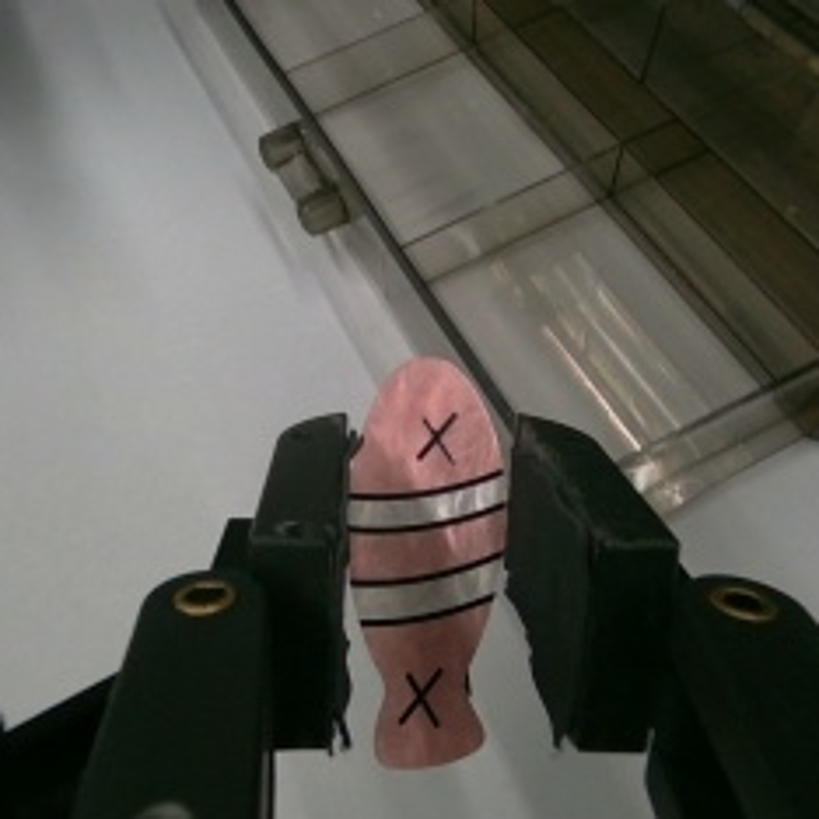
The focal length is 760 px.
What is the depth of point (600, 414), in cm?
17.3
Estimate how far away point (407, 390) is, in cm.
9.5
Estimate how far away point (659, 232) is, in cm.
18.9
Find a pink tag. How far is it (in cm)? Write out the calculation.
Location: (428, 481)
Edges: (427, 358), (427, 764)
Apparent size = 764 − 358 = 406 px
Actual size ≈ 4.8 cm
Depth = focal length × actual size / apparent size = 760 × 4.8 / 406 = 9.0 cm
